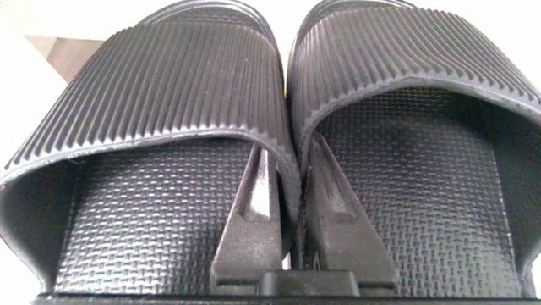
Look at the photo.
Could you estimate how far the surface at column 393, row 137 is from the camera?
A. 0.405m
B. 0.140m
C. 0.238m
B
